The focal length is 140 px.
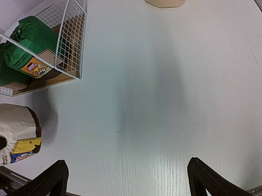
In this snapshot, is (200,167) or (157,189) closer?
(200,167)

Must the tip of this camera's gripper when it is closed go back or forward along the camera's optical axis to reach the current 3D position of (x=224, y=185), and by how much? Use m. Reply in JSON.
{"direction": "back", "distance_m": 0.040}

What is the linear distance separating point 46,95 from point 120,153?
0.762 ft

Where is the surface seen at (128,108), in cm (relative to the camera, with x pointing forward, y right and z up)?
(24.9, 0.1, -1.7)

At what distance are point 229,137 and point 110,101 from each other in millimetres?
226

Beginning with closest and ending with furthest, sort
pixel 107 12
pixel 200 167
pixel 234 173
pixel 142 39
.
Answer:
pixel 200 167 < pixel 234 173 < pixel 142 39 < pixel 107 12

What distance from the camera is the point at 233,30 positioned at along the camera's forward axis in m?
0.210

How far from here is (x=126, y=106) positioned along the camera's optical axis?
251 millimetres

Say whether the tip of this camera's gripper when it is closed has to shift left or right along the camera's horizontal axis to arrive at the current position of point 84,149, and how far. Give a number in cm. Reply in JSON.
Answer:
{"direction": "left", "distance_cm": 8.7}

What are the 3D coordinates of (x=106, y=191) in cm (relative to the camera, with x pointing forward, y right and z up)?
(23.6, -4.4, -18.5)

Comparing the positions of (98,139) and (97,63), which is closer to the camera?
(98,139)

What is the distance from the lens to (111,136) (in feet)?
0.822

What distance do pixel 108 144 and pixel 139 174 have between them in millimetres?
79

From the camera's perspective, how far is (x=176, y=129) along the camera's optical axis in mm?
220

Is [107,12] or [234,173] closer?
[234,173]

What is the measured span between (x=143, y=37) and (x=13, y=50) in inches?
10.35

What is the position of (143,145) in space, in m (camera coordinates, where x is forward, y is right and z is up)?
(0.231, 0.026, -0.081)

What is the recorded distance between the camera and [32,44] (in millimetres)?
197

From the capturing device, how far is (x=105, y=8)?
0.312 meters

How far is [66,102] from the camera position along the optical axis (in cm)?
29.4

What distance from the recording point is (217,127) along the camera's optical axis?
19.9cm

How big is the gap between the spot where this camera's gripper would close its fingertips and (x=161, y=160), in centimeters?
14.7

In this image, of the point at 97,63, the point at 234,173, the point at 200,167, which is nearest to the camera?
the point at 200,167

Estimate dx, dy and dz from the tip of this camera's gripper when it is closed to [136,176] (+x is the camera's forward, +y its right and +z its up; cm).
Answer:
(13.2, 1.6, -8.7)

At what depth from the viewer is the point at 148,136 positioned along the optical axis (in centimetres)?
23.2

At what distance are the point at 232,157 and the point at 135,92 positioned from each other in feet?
0.694

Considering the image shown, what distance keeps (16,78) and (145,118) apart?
0.331 meters
